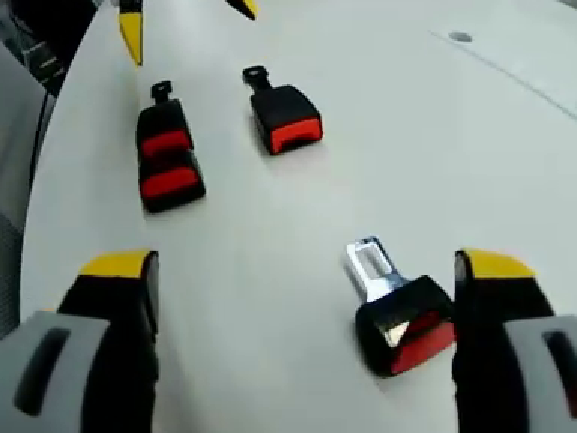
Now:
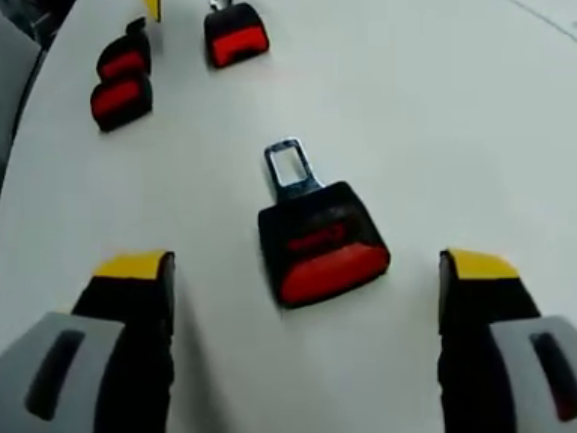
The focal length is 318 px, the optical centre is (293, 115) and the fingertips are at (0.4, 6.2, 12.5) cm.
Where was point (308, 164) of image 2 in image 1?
[390, 259]
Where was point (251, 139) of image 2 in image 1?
[320, 232]
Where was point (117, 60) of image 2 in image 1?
[160, 137]
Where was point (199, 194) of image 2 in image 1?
[277, 288]
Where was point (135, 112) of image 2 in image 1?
[189, 196]
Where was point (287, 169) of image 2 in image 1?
[370, 263]
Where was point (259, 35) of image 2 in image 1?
[315, 126]
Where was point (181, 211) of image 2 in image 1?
[262, 306]
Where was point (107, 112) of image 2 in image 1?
[159, 195]
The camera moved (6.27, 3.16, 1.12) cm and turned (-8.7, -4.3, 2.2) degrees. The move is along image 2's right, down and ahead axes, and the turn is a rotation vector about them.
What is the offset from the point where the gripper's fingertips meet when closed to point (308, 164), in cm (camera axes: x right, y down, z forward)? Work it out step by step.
Match in image 1: (390, 259)
Lens distortion: too large to triangulate
Estimated depth ≈ 16.7 cm
Right of the camera = (x − centre x) × depth ÷ focal length = (308 − 293) × 16.7 ÷ 318 = 0.8 cm
Down from the camera = (y − centre y) × depth ÷ focal length = (164 − 115) × 16.7 ÷ 318 = 2.6 cm
Offset = (right, down, depth) − fingertips = (0.8, 2.6, 16.7) − (0.4, 6.2, 12.5) = (0.4, -3.6, 4.2) cm
Between the fingers? no
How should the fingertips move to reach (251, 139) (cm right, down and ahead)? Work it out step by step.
Match in image 1: (320, 232)
Lens distortion: small
Without the rotation = (320, 232) rotated by (8.7, 4.3, -2.2) degrees = (346, 179)
Disparity in x = 346 − 251 = 95 px
Pixels from centre = 346 − 293 = 53 px
Depth = (focal length × move right − pixels from centre × move ahead) ÷ disparity = (318 × 6.27 − 53 × 1.12) ÷ 95 = (1993.86 − 59.36) ÷ 95 = 1934.5 ÷ 95 = 20.4 cm
Right of the camera = (x − centre x) × depth ÷ focal length = (251 − 293) × 20.4 ÷ 318 = -2.7 cm
Down from the camera = (y − centre y) × depth ÷ focal length = (139 − 115) × 20.4 ÷ 318 = 1.5 cm
Offset = (right, down, depth) − fingertips = (-2.7, 1.5, 20.4) − (0.4, 6.2, 12.5) = (-3.1, -4.7, 7.9) cm
Between the fingers? no
